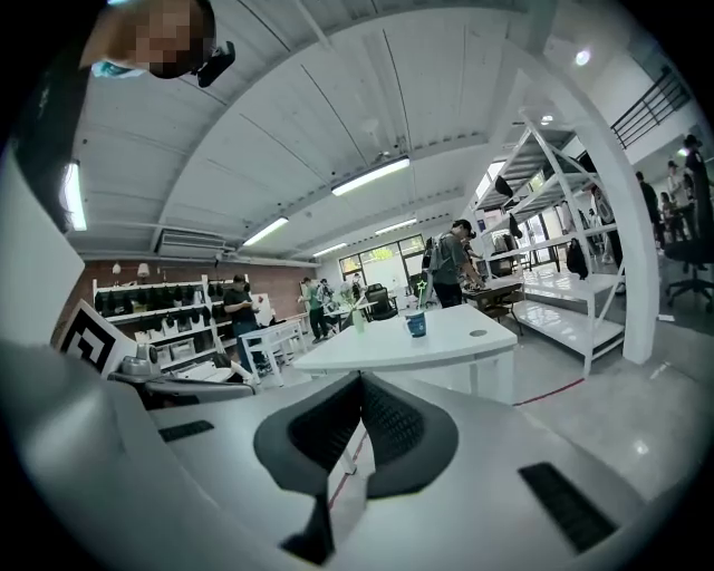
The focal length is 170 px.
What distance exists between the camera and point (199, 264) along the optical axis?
3.412 meters

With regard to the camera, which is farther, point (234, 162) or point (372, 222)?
point (372, 222)

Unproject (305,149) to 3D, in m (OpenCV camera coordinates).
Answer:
(-0.743, -2.035, 2.008)

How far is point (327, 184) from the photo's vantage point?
3018 millimetres

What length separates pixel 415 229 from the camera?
5.474 metres

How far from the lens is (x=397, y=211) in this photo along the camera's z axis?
4795 mm

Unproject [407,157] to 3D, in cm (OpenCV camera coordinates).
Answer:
(77.8, -197.3, 210.9)

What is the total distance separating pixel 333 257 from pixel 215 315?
391.5cm

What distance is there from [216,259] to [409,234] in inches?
228.15

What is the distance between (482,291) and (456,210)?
483.3cm

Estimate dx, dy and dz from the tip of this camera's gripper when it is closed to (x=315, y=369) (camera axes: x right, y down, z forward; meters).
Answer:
(-0.176, 0.311, 0.601)

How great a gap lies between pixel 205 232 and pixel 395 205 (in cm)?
504.1

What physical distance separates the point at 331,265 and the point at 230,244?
10.541ft

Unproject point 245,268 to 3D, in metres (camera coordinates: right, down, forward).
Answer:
(-3.349, -0.633, 4.609)

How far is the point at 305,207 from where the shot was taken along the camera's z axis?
10.635 ft

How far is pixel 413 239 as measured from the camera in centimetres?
549.9

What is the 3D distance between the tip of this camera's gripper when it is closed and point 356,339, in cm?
85.1

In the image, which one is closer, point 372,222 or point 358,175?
point 358,175

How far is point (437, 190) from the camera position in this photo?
4.096 m

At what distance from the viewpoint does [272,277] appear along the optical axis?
534.7 cm

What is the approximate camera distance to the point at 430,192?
4170 mm

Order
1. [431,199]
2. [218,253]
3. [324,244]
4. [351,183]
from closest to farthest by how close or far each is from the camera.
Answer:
1. [351,183]
2. [218,253]
3. [431,199]
4. [324,244]

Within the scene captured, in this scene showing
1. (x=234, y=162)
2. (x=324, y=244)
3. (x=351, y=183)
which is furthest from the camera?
(x=324, y=244)

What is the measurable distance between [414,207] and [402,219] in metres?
0.680

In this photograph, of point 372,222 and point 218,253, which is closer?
point 218,253

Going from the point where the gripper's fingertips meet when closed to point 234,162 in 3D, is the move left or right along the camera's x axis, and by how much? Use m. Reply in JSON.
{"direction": "left", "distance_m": 1.707}

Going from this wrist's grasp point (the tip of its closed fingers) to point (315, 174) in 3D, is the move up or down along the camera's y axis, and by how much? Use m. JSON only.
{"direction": "up", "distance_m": 2.085}
